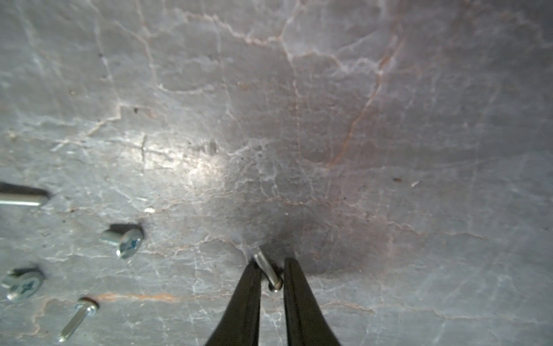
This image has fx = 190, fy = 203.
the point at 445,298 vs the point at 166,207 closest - The point at 166,207.
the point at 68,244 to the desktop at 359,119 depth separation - 1.0 inches.
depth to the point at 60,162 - 3.0 inches.
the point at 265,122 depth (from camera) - 2.7 inches.
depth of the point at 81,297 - 4.3 inches.
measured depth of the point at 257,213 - 3.3 inches.
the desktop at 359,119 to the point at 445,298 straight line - 4.4 inches.
